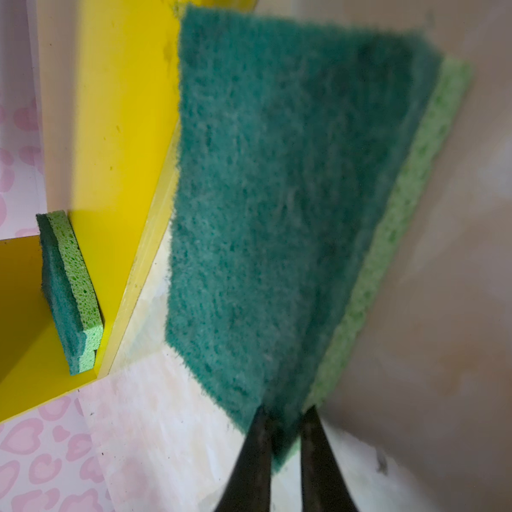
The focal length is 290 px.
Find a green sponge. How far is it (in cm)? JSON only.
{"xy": [69, 294], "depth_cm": 24.2}
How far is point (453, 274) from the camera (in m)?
0.060
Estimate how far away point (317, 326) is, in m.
0.068
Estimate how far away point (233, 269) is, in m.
0.085
